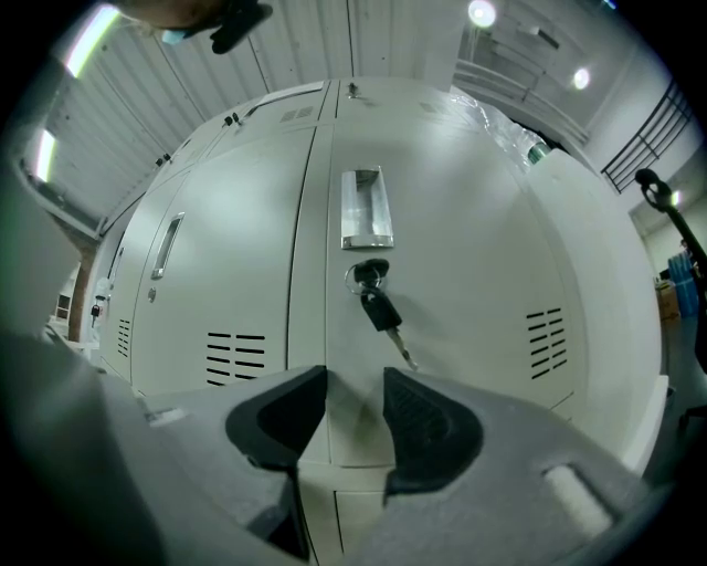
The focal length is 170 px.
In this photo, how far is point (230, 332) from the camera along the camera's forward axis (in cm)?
12.6

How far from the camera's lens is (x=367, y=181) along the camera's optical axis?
16.2 centimetres

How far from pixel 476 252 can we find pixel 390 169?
0.424 feet

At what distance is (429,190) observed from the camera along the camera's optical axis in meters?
0.155

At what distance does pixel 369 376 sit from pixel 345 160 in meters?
0.228

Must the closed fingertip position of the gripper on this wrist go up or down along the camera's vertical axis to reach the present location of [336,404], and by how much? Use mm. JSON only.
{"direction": "down", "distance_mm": 33}

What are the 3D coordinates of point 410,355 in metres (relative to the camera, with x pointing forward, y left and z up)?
(0.111, -0.040, -0.051)

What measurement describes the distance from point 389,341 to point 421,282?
52 millimetres

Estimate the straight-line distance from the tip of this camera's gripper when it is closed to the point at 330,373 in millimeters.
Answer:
16

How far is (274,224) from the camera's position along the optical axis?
0.154 metres

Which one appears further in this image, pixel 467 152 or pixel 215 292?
pixel 467 152

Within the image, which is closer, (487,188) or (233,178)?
(487,188)

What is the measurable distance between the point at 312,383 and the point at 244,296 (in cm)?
10.0

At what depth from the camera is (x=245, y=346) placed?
0.121m

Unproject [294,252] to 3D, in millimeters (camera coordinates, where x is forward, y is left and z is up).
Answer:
(143, 54, 28)

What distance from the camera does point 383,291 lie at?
0.413 feet

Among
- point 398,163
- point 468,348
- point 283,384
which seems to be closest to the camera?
point 283,384

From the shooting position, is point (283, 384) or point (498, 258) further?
point (498, 258)

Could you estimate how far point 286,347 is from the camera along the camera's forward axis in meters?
0.119

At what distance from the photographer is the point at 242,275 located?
0.461ft

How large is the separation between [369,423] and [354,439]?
0.017m

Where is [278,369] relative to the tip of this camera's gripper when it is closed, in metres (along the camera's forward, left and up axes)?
(0.008, 0.052, -0.013)

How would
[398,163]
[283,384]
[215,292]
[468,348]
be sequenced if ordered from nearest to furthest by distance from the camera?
[283,384]
[468,348]
[215,292]
[398,163]

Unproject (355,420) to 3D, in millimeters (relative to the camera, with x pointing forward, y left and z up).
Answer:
(100, 0, -97)

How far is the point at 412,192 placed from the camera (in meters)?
0.155

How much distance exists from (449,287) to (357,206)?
11.1cm

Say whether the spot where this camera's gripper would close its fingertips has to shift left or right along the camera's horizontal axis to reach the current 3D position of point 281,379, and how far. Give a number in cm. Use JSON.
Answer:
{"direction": "left", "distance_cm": 3.1}
